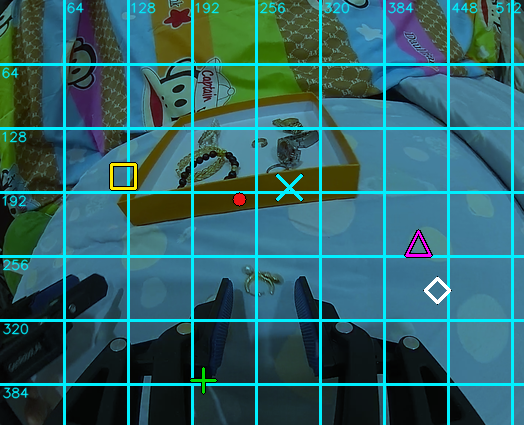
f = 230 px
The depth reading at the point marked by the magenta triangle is 12.7 centimeters.
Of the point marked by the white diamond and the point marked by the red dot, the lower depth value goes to the point marked by the white diamond.
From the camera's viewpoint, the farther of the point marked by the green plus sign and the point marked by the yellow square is the point marked by the yellow square.
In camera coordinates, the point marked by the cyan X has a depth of 16.5 centimeters.
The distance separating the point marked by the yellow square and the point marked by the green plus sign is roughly 29.4 centimeters.
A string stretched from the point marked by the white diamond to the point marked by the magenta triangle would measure 3.6 centimeters.
